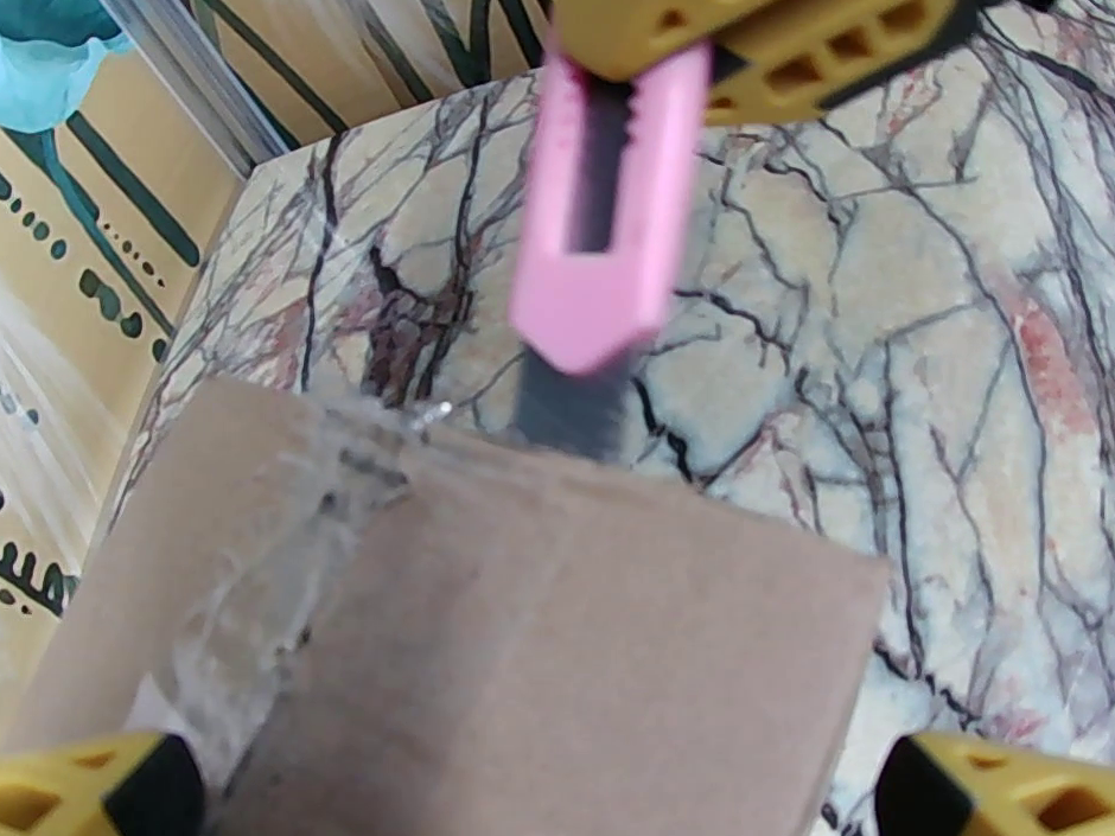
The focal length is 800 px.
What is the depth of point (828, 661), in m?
0.080
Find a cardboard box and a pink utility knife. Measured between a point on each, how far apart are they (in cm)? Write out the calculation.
Cardboard box: at (513, 715), depth ≈ 8.8 cm
Pink utility knife: at (613, 150), depth ≈ 11.9 cm
Difference in the image plane ≈ 7.7 cm
Depth difference = 11.9 − 8.8 = 3.1 cm
Distance = √(difference in the image plane² + depth difference²) = √(7.7² + 3.1²) = 8.3 cm
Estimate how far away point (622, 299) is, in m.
0.110
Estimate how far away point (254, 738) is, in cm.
9.4
